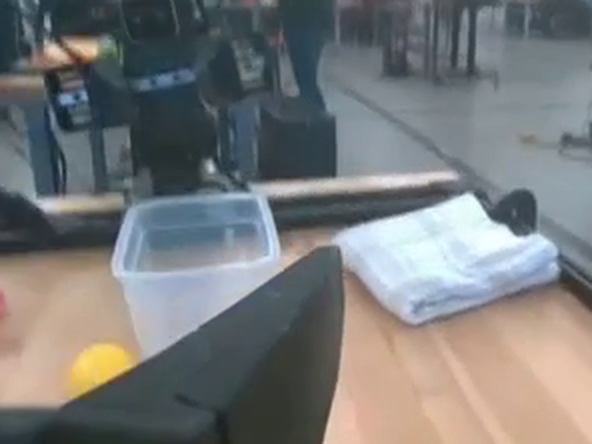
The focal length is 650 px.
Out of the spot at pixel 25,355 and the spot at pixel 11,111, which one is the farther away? spot at pixel 11,111
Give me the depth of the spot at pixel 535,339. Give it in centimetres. 52
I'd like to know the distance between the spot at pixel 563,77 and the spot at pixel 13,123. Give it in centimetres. 314
